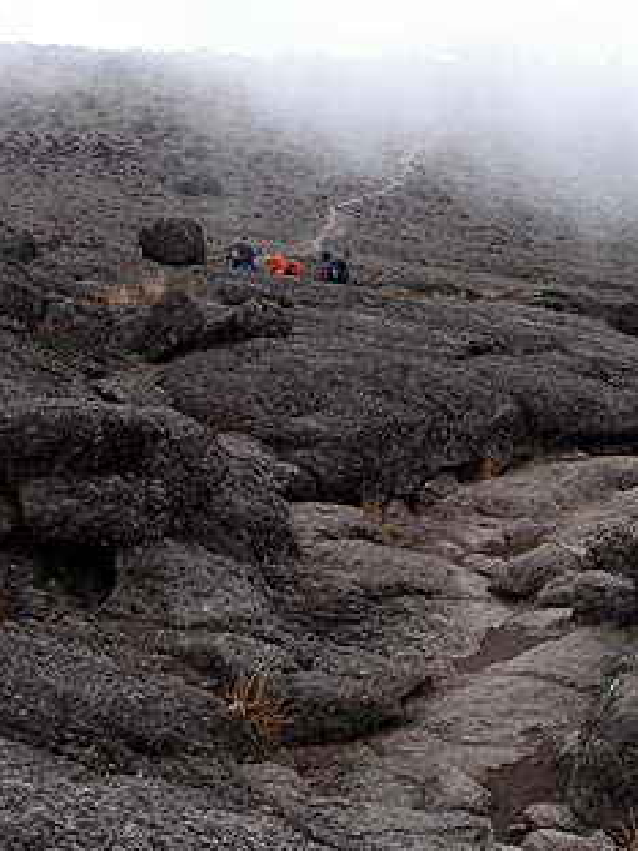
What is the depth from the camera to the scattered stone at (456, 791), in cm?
602.3
